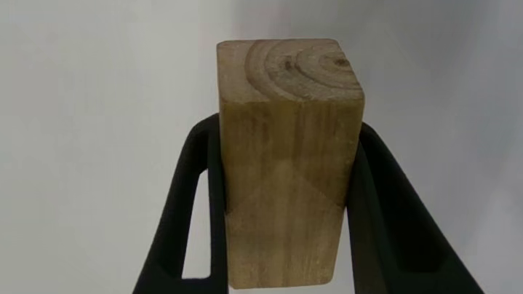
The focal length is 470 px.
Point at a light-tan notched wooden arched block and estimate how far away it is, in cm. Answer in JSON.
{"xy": [289, 160], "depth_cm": 10.3}
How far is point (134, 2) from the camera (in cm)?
17.2
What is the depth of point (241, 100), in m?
0.095
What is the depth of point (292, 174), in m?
0.105
